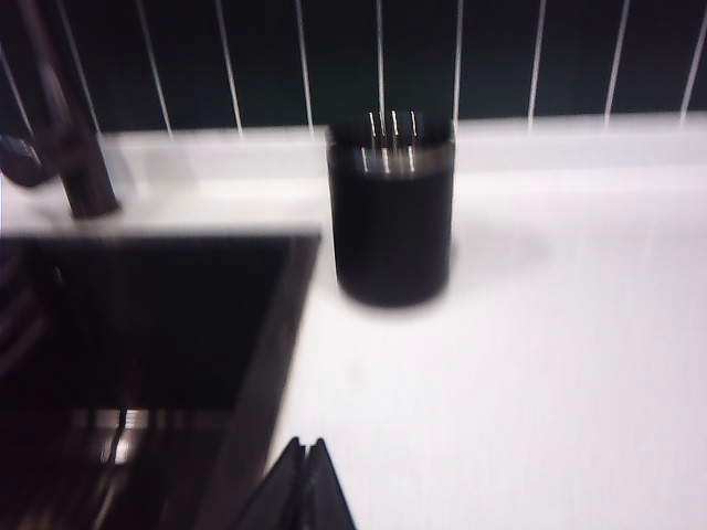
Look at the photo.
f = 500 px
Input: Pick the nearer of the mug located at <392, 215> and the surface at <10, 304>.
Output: mug located at <392, 215>
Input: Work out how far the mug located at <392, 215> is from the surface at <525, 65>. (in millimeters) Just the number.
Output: 293
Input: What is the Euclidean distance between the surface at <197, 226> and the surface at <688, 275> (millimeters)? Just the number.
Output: 409
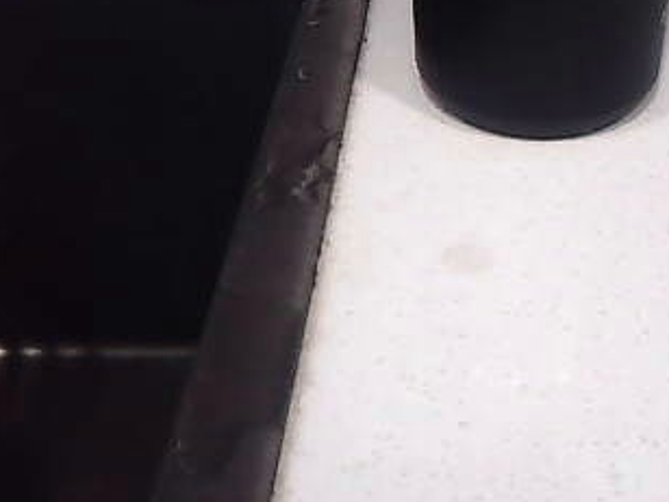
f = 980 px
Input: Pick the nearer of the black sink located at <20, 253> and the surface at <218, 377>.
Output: surface at <218, 377>
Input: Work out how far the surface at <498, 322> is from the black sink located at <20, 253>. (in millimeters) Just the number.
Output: 313
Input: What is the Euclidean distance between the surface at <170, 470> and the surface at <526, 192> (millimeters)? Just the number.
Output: 131
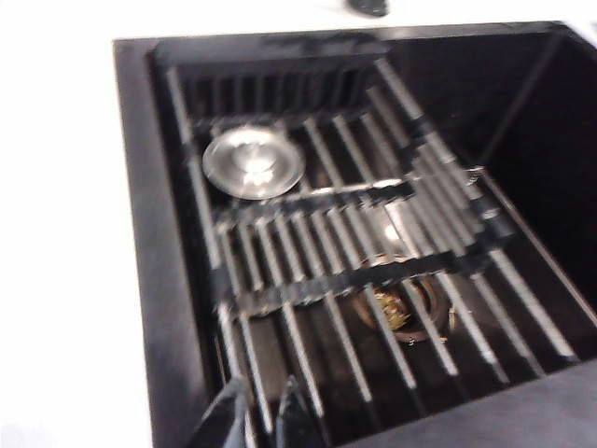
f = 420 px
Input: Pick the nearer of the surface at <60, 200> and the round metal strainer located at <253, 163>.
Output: surface at <60, 200>
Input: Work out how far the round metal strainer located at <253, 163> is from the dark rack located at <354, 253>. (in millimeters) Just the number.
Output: 115
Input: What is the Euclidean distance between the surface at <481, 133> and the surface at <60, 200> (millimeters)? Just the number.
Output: 509
